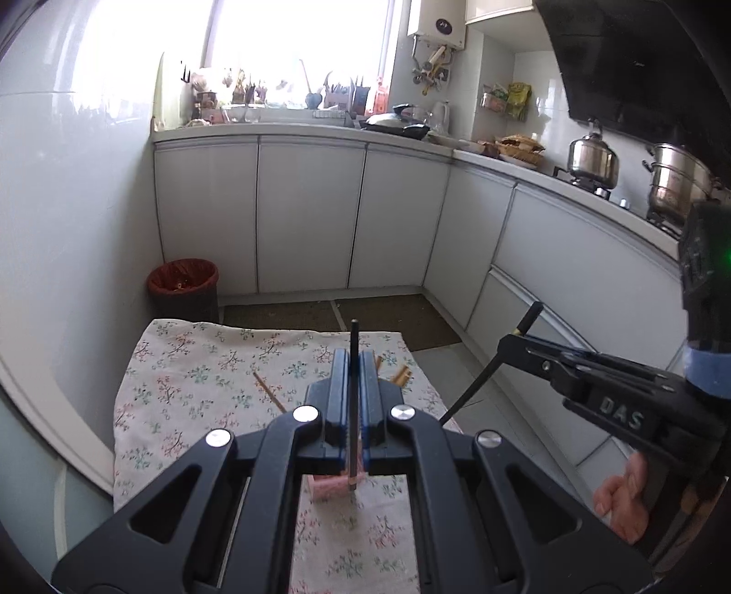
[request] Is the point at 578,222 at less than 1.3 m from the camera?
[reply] Yes
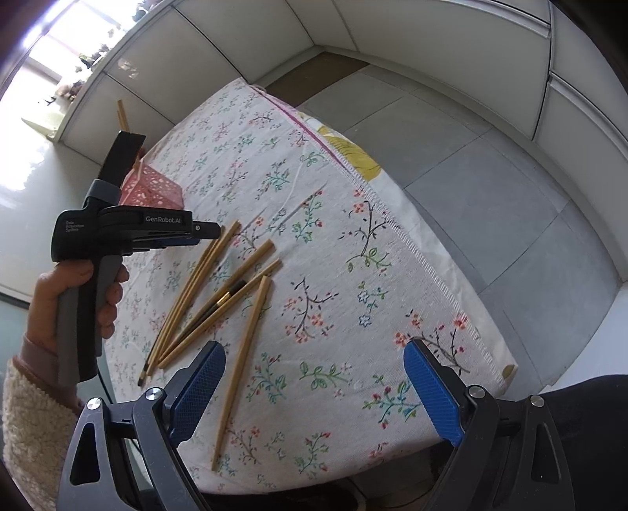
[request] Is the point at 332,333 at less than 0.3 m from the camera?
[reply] Yes
